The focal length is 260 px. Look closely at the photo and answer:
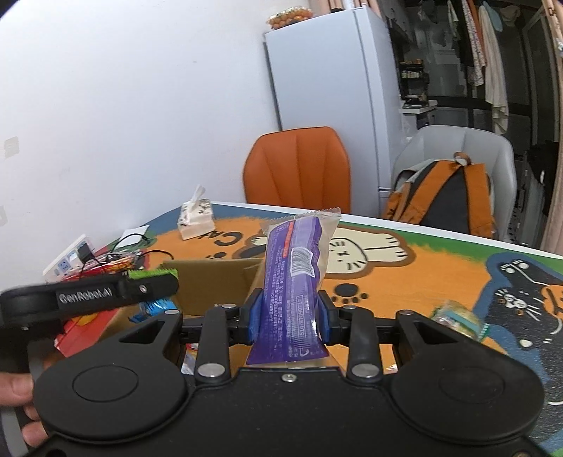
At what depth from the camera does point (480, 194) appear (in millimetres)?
591

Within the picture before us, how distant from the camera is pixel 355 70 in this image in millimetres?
929

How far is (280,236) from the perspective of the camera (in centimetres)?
15.8

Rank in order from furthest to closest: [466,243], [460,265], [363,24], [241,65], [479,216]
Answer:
[241,65]
[363,24]
[479,216]
[466,243]
[460,265]

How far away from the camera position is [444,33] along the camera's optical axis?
6.660 ft

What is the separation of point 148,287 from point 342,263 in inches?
13.26

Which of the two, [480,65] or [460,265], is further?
[480,65]

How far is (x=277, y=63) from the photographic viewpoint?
1085 mm

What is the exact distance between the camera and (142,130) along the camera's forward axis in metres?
0.76

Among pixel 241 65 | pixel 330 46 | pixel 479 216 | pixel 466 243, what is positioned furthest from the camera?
pixel 241 65

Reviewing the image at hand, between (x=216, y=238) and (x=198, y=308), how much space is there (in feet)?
0.91

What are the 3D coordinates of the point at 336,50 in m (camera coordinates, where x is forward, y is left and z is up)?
(0.921, -0.203, 0.776)

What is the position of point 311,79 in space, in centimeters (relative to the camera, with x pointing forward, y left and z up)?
(105.1, -10.2, 68.9)

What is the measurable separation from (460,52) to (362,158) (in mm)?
1987

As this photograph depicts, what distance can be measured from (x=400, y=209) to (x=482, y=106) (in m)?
2.60

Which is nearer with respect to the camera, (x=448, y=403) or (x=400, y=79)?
(x=448, y=403)

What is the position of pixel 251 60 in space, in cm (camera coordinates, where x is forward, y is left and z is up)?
(105.0, 17.9, 81.0)

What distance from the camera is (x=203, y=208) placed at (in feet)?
2.13

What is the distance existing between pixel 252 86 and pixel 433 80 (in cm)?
249.1

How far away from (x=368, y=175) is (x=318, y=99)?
1.359ft

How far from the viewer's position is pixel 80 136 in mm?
580

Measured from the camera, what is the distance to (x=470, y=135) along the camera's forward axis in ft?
2.31

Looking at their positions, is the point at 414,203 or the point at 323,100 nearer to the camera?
the point at 414,203
